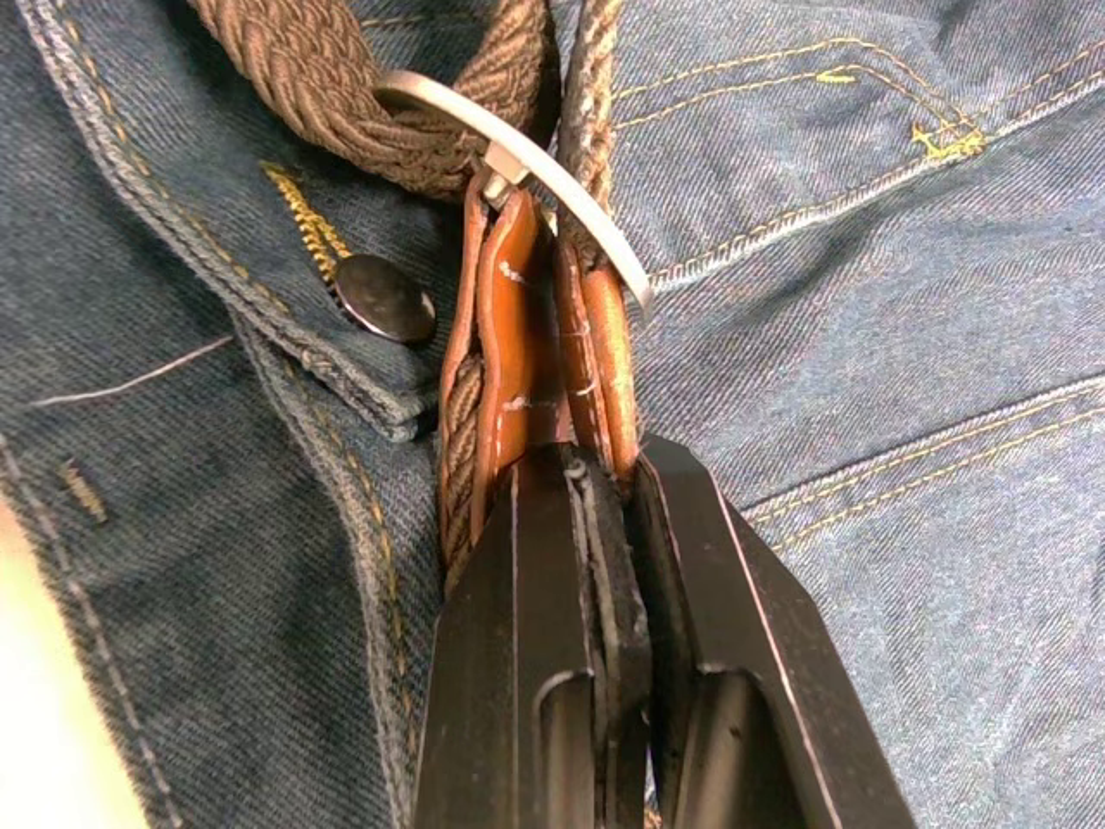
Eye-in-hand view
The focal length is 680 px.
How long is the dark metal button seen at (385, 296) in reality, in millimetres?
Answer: 16 mm
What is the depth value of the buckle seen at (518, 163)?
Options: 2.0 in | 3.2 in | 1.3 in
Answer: 3.2 in
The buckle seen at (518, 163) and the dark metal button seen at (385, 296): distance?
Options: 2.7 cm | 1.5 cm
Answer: 2.7 cm
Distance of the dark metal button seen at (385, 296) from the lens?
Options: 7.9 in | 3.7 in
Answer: 3.7 in
